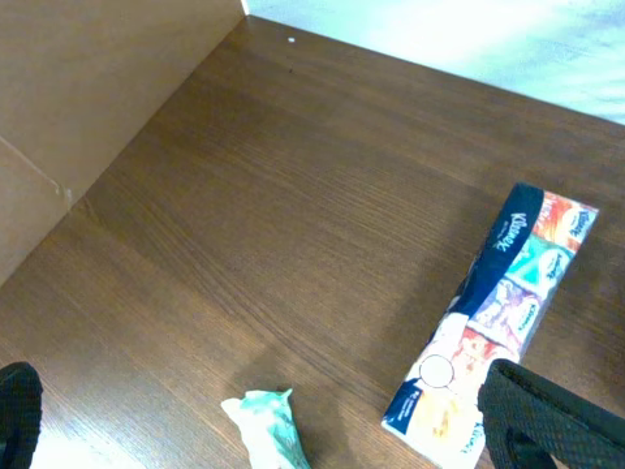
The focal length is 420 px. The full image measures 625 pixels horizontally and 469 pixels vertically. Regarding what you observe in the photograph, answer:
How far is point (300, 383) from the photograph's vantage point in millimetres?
429

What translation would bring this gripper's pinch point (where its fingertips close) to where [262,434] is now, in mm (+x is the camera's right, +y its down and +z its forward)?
(-35, 140, 268)

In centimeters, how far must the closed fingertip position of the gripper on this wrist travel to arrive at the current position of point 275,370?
36.1

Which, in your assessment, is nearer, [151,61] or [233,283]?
[233,283]

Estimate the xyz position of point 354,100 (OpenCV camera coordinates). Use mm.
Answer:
(56, -182, 584)

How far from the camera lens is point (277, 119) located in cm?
59.2

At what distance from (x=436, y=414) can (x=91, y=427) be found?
356 mm

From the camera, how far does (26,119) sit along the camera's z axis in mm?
473

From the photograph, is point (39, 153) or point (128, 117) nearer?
point (39, 153)

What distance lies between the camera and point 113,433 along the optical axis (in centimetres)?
43.1

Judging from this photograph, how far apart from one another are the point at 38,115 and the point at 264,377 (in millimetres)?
409

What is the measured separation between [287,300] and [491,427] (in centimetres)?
39.7

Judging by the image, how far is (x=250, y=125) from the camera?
23.37 inches

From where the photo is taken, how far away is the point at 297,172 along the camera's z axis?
545 millimetres

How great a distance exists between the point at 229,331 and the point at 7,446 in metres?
0.405

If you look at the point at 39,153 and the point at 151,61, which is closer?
the point at 39,153

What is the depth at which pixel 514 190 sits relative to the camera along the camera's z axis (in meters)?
0.433

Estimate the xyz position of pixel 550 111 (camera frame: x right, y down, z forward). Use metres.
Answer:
(0.283, -0.147, 0.528)

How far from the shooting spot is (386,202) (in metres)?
0.507

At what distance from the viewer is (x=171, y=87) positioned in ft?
2.102

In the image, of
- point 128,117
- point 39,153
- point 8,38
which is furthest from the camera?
point 128,117

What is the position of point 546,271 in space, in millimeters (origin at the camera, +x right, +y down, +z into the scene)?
(202, 32, 383)

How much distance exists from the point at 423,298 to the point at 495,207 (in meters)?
0.133

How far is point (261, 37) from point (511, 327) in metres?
0.560

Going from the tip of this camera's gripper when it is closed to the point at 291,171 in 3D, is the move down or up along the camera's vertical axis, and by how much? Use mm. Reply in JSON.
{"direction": "up", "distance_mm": 116}

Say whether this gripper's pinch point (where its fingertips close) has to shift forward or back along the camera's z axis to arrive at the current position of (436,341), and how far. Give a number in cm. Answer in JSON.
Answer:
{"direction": "forward", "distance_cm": 28.1}

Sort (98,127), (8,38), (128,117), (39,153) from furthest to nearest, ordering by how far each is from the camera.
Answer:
(128,117) → (98,127) → (39,153) → (8,38)
